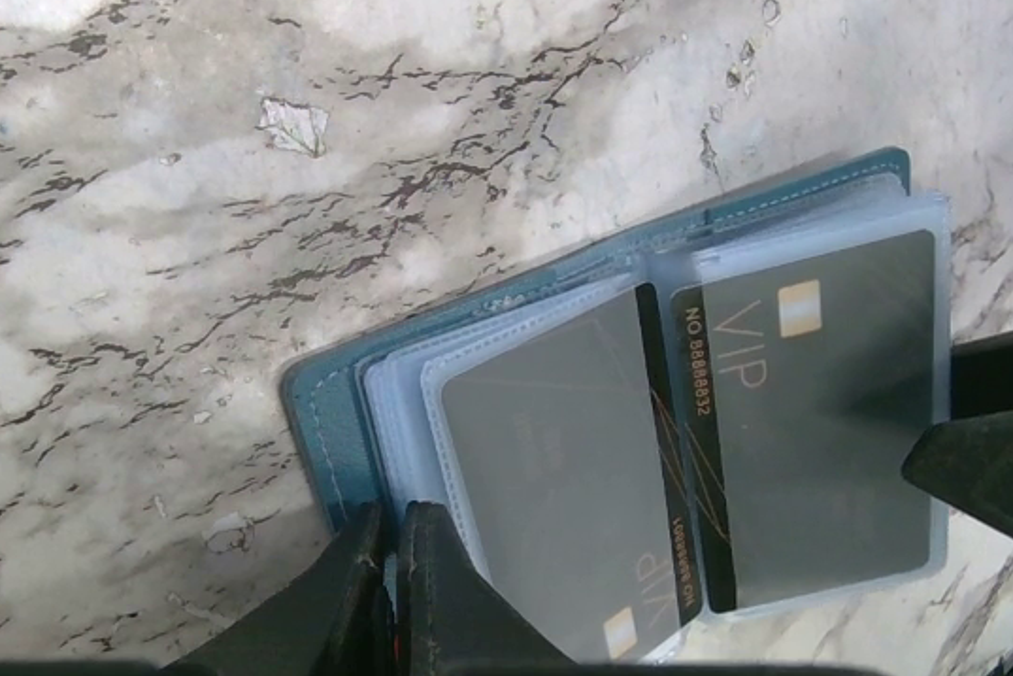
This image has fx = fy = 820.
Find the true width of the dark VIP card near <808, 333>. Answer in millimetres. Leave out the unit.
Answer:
55
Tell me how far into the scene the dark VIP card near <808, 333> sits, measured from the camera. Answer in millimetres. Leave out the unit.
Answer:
170
